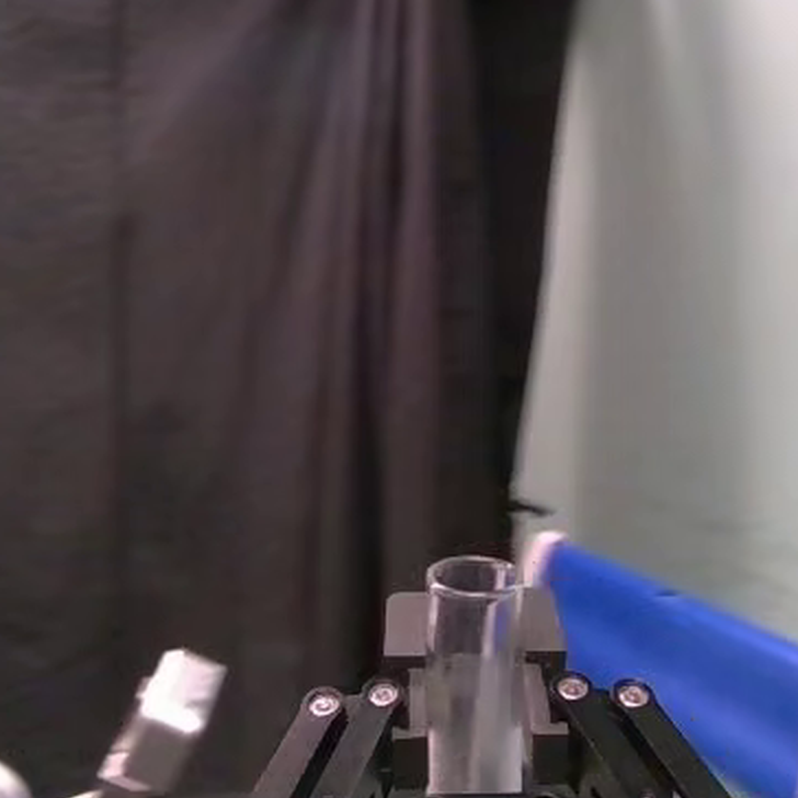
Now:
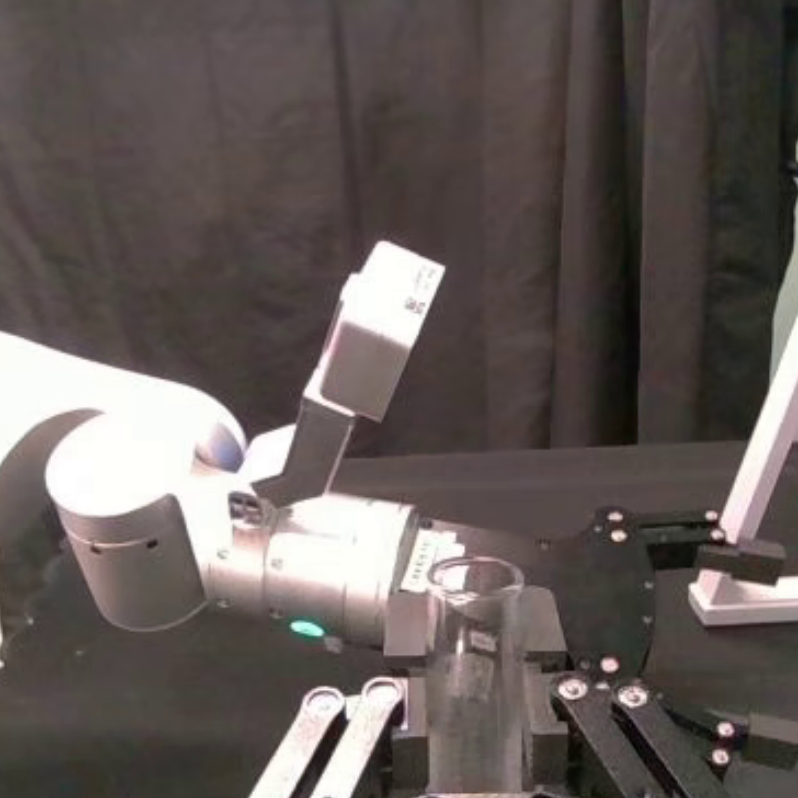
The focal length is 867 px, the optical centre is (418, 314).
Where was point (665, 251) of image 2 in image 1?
[402, 586]
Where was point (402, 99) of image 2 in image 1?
[175, 433]
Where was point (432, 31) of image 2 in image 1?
[208, 376]
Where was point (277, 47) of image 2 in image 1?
[60, 380]
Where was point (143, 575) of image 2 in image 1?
out of view
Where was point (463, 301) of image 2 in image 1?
[221, 624]
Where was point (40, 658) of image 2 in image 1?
out of view
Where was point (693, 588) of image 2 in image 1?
out of view
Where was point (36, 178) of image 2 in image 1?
out of view
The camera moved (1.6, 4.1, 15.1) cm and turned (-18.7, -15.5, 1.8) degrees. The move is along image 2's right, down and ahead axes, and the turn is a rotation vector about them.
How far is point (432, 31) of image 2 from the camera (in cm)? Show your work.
In image 1: (208, 376)
Lens distortion: small
Corrected for the turn = (208, 376) rotated by (18.7, 15.5, -1.8) degrees = (443, 92)
Disparity in y = 92 - 31 = 61 px
Pixels from centre = 92 - 314 = -222 px
Depth = (focal length * move down - pixels from centre * move ahead) / disparity = (867 * 4.1 - (-222) * 15.1) / 61 = (3554.7 - (-3352.2)) / 61 = 6906.9 / 61 = 113.2 cm
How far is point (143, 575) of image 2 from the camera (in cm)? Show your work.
In image 1: out of view, so can't triangulate
Estimated depth ≈ 35.1 cm
